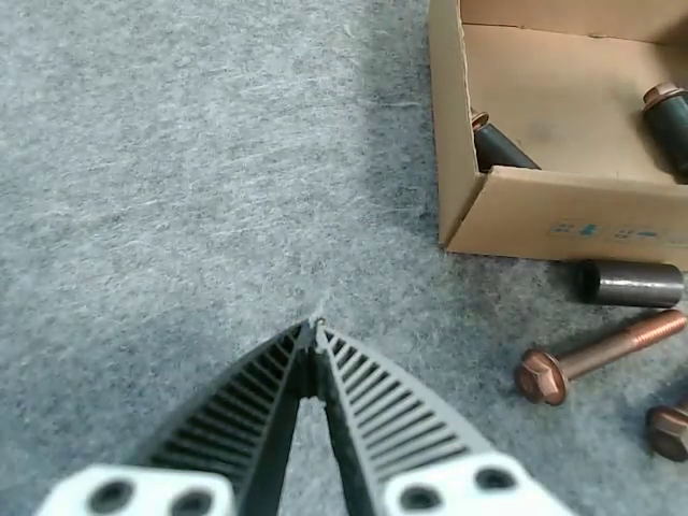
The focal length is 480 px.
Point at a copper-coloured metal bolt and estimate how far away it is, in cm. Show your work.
Pixel: (668, 421)
Edge pixels: (667, 406), (667, 457)
Span in pixels = 457 - 406 = 51 px
True span ≈ 1.7 cm
Distance = focal length × true span / span in pixels = 480 × 1.7 / 51 = 16.0 cm
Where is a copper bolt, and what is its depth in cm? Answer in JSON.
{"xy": [543, 375], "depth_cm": 16.7}
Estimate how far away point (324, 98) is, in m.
0.238
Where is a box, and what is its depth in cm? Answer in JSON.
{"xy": [560, 70], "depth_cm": 25.4}
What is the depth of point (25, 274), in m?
0.187
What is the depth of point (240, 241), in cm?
19.9
